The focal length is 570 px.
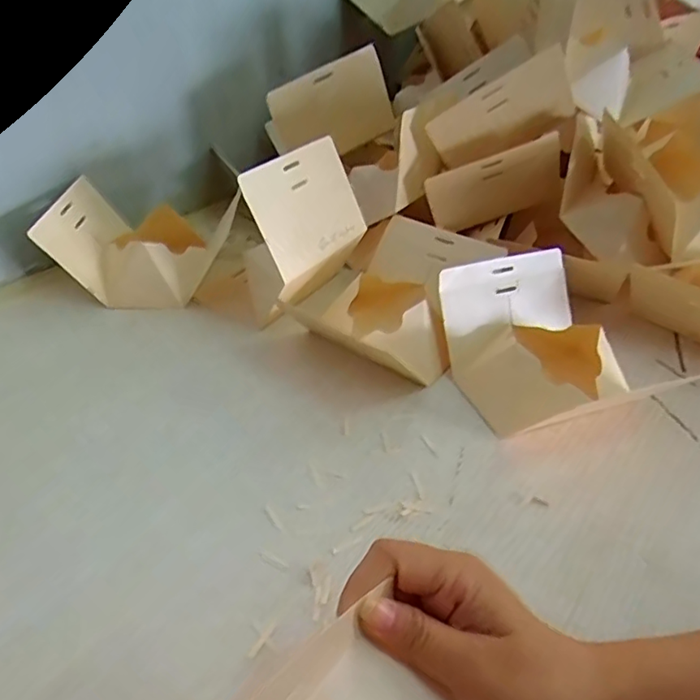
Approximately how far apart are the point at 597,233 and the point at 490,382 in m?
0.196

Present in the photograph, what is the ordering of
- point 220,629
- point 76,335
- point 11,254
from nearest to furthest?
point 220,629 < point 76,335 < point 11,254

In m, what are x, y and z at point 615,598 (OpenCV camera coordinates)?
(0.157, 0.146, 0.338)

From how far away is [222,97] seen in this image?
0.690 m

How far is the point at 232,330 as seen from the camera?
539 millimetres

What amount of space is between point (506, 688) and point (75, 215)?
542 mm

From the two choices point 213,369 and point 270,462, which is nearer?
point 270,462

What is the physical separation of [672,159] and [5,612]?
25.51 inches

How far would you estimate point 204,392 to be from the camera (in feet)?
1.489

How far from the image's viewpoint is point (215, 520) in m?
0.366

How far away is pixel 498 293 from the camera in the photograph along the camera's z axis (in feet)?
1.608

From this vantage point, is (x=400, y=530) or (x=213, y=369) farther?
(x=213, y=369)

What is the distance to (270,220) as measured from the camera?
1.532ft

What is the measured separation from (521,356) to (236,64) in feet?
1.656

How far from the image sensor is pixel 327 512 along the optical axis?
0.375m

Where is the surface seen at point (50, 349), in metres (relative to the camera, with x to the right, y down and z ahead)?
(-0.252, 0.000, 0.484)

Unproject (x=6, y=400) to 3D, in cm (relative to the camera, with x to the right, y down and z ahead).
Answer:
(-25.8, 3.8, 43.3)

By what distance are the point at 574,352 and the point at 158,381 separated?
1.164ft

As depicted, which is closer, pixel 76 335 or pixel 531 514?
pixel 531 514

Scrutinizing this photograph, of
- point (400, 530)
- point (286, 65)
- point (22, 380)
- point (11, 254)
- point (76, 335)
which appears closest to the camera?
point (400, 530)

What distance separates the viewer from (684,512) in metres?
0.381

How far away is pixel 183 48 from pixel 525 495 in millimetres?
586

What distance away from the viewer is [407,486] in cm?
39.3
